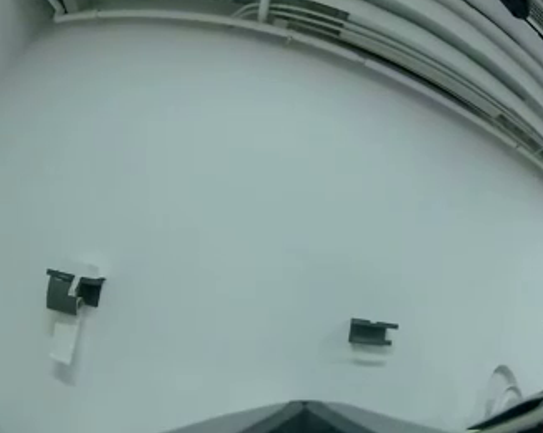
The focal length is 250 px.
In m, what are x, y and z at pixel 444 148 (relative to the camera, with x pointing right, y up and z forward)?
(1.023, 0.467, 1.345)

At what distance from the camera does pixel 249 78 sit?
1247 mm

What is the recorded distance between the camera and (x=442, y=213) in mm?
1167

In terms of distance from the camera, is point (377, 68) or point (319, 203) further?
point (377, 68)

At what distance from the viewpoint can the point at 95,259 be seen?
2.816 feet

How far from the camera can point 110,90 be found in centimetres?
112.8

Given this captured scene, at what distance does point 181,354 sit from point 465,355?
1333 millimetres

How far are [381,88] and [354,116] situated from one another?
36.2cm

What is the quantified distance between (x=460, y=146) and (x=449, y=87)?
1.415 ft

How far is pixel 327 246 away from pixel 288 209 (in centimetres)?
21.9

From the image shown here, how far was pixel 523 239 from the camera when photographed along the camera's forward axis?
1.258 m

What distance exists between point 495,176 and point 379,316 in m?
1.414

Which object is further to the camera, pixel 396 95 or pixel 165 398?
pixel 396 95

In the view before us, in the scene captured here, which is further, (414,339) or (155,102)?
(155,102)

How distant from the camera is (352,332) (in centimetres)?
87.2

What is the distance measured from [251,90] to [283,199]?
594 mm

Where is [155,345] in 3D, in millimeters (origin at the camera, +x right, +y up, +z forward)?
(-426, -433, 779)

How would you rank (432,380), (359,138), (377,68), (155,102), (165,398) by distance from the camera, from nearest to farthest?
(165,398)
(432,380)
(155,102)
(359,138)
(377,68)

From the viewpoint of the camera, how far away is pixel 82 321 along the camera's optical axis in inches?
30.45

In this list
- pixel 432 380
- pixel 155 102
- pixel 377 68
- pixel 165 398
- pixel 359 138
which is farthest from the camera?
pixel 377 68

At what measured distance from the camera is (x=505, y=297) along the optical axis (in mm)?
1065

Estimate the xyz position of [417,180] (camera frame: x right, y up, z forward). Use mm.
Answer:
(753, 222, 1209)

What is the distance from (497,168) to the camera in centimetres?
143.1
